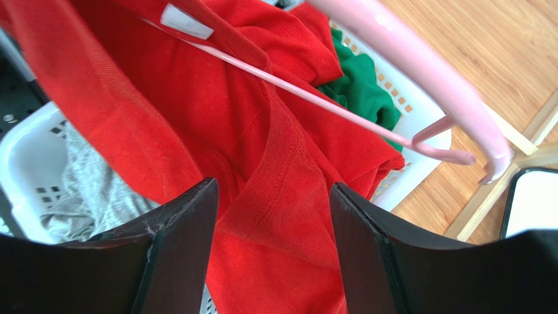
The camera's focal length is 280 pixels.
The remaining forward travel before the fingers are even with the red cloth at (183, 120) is 0.062 meters.
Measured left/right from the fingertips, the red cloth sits 0.064 meters left.
